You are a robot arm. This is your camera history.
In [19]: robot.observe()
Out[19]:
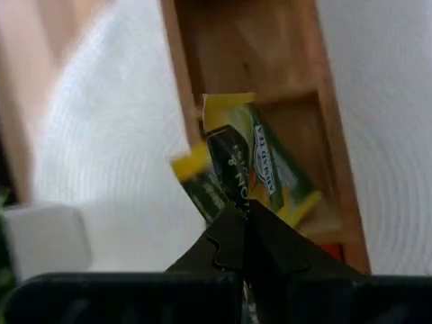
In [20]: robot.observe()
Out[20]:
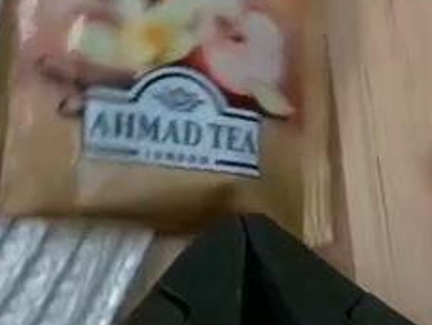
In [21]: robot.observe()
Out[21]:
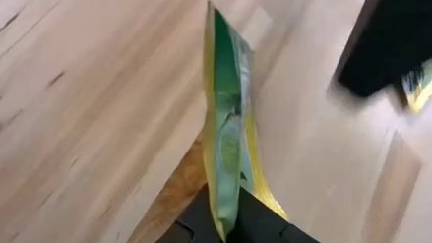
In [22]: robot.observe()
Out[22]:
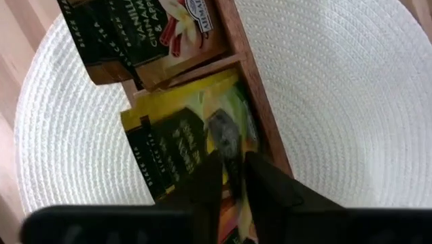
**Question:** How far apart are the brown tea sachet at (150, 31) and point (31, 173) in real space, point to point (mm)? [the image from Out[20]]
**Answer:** 34 millimetres.

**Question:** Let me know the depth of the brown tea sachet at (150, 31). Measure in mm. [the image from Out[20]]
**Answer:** 110 millimetres.

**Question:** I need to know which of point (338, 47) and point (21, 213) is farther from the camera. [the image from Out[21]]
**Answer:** Point (338, 47).

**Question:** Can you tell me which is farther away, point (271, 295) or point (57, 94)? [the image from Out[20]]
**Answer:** Point (57, 94).

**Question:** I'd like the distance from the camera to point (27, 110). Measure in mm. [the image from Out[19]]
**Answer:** 240 millimetres.

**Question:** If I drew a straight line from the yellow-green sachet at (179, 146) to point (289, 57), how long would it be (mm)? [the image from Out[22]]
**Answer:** 113 millimetres.

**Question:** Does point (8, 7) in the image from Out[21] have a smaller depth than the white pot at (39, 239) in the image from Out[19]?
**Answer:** Yes.

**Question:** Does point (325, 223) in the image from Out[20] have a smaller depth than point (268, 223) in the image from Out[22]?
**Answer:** No.

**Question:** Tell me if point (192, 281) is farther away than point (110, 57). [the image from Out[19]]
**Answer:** No.

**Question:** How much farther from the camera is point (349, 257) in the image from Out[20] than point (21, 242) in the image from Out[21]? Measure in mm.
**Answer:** 49 millimetres.

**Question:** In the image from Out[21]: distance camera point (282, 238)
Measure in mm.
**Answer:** 67 millimetres.

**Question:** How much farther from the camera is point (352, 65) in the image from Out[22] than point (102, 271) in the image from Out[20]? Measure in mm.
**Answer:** 71 millimetres.

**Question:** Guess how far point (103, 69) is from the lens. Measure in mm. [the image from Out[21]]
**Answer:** 84 millimetres.

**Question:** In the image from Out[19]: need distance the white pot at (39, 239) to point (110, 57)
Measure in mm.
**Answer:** 135 millimetres.

